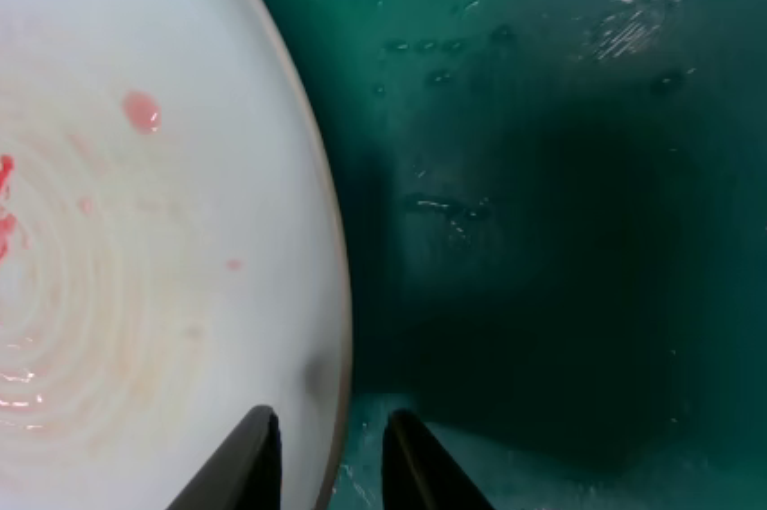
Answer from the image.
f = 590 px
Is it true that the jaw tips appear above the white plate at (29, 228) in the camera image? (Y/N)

N.

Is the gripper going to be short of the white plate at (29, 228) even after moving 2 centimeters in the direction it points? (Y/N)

Y.

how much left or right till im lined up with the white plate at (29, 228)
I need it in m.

Roughly 0.064 meters left for the white plate at (29, 228).

